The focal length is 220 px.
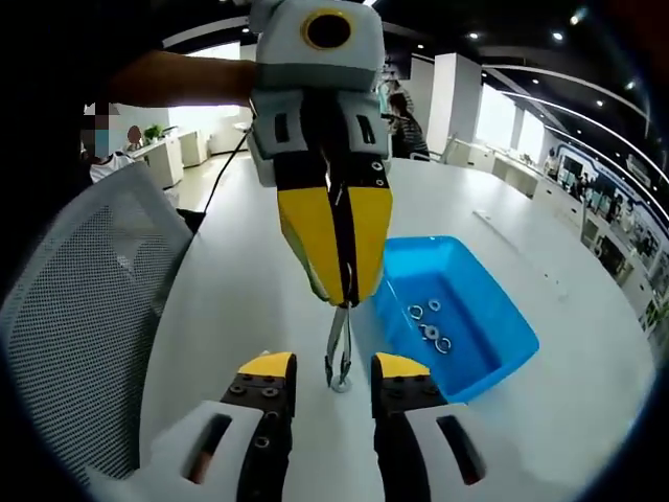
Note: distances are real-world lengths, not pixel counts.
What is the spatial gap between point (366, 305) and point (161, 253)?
0.279 m

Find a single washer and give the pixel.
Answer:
(339, 385)

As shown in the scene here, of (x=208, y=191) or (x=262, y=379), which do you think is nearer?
(x=262, y=379)

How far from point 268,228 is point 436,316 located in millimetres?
261

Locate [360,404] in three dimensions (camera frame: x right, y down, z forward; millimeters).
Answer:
(18, 113, 141)

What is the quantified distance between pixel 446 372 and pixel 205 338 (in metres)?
0.223

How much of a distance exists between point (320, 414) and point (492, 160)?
3367 millimetres

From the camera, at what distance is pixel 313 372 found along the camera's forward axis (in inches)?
6.32

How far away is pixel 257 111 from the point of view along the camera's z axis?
9.8 centimetres

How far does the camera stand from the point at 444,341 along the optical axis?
0.605ft

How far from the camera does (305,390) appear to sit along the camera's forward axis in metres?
0.148

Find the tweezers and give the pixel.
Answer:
(337, 343)

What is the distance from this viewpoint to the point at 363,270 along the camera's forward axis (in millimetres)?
85

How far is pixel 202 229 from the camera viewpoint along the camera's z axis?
315mm

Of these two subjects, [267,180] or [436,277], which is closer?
[267,180]

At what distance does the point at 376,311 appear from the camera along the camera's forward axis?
21.0 centimetres

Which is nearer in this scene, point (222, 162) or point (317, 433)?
point (317, 433)

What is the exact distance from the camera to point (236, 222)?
1.100 feet

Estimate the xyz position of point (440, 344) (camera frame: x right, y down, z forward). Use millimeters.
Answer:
(100, 84, 182)
